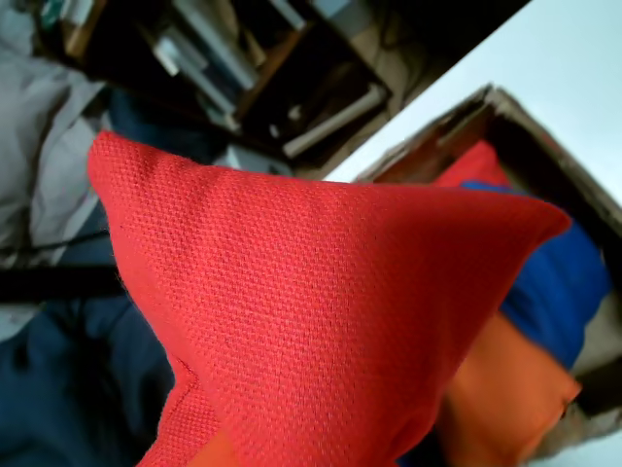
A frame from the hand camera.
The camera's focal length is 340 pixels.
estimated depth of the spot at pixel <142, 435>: 42.6 centimetres
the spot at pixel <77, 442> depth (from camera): 41.1 centimetres
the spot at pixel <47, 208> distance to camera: 103.7 centimetres
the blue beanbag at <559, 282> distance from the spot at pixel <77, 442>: 52.9 centimetres
